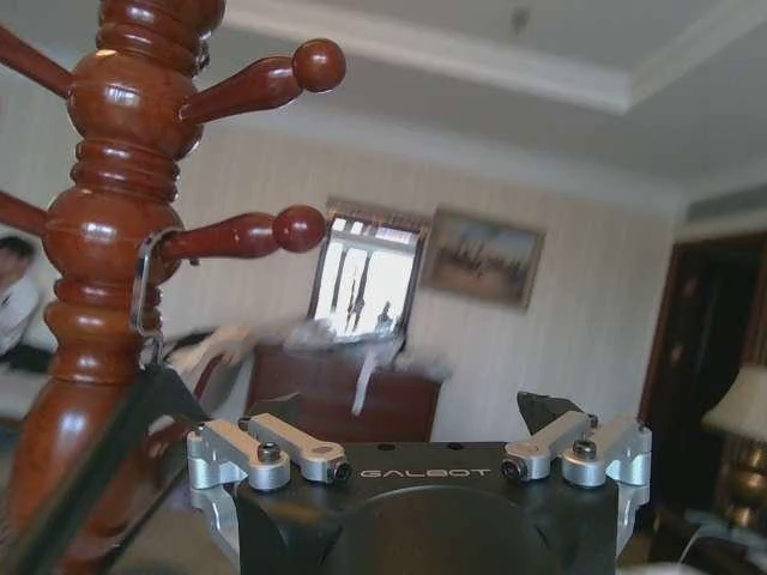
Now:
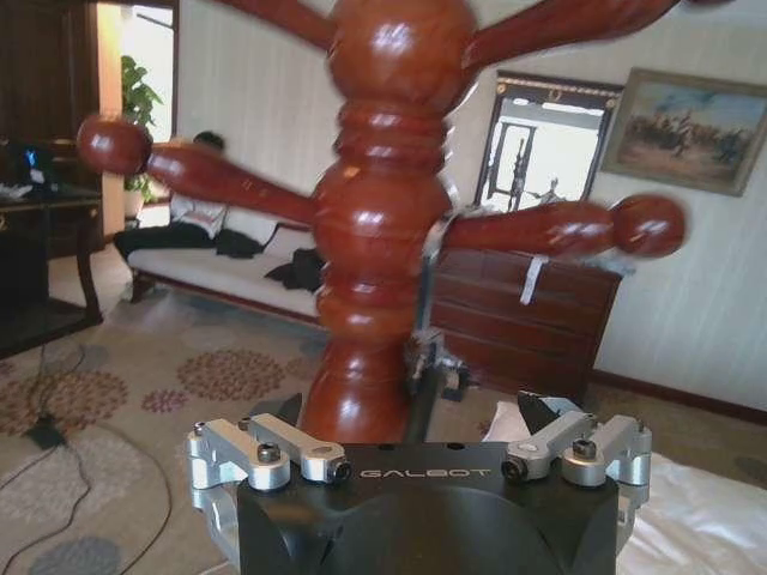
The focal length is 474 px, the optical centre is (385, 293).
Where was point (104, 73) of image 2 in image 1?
out of view
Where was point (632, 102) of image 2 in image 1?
[439, 233]
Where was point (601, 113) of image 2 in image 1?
[415, 241]
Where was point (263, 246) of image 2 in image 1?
hidden
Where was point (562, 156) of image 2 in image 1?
[386, 275]
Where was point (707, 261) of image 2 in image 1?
[510, 366]
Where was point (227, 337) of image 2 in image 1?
[7, 473]
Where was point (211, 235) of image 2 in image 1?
[4, 350]
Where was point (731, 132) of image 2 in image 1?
[513, 261]
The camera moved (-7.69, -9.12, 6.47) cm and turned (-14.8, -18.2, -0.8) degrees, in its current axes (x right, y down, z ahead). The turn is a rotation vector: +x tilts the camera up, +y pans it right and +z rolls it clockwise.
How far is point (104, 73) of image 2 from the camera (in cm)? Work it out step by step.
Same point in image 1: out of view, so can't triangulate
Depth: about 394.8 cm
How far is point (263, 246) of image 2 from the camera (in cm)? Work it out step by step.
Same point in image 1: hidden, so can't triangulate
Depth: about 370.1 cm
